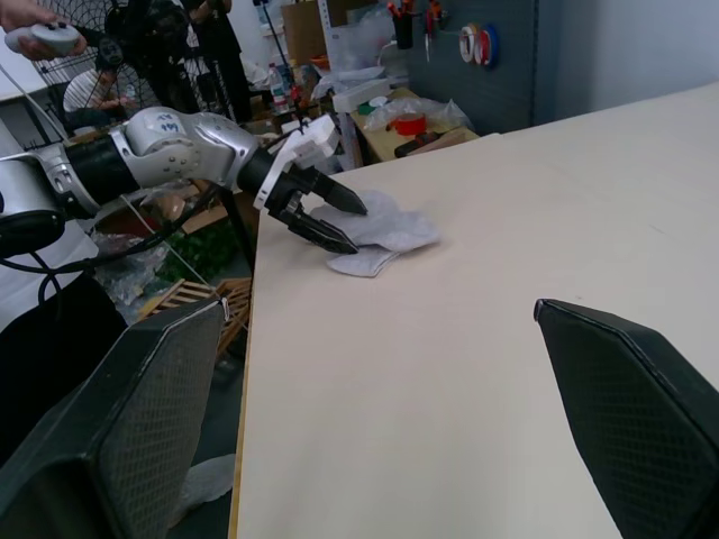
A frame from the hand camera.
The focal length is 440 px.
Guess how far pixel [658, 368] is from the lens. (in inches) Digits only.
2.6

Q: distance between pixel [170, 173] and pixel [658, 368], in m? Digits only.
0.405

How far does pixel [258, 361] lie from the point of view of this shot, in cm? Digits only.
35.4

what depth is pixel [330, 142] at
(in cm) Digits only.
38.2

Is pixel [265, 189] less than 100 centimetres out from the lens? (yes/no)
yes

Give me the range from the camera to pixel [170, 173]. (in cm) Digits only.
39.4

